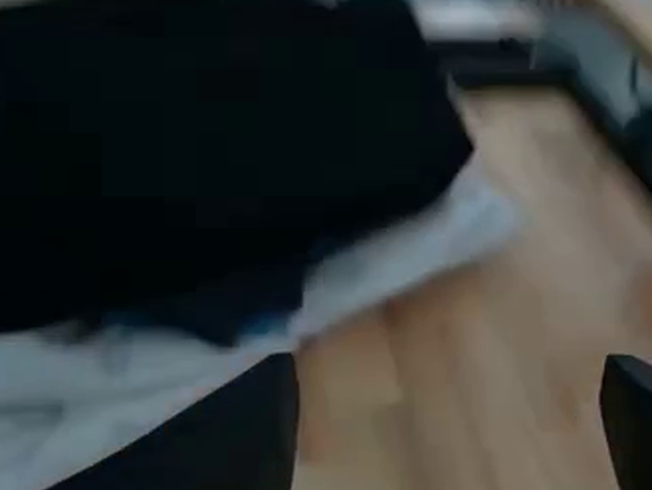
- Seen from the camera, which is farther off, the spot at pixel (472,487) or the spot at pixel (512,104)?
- The spot at pixel (512,104)
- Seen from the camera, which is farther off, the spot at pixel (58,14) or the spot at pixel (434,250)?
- The spot at pixel (434,250)
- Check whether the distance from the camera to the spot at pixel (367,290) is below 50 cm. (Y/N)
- Y
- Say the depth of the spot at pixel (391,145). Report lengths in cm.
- 33.8 cm
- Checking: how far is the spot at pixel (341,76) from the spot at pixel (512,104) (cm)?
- 28.1 cm
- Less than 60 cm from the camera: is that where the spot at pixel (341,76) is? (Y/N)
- Y
